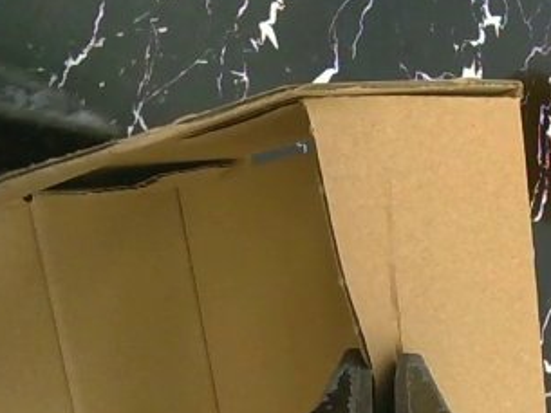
In camera coordinates, the box seen at [165, 287] has a depth of 30 cm.
Taking depth into account, point [42, 128] and the box seen at [165, 287] are 19 cm apart.
In this image, the depth of point [275, 55] is roughly 35 cm.
The distance between the lens and point [123, 65] is 31 cm.
Point [199, 345] sits 31 cm from the camera.
Of point [87, 233] and point [42, 128], the more remote from the camera is point [87, 233].
The image puts point [242, 399] at a depth of 30 cm.
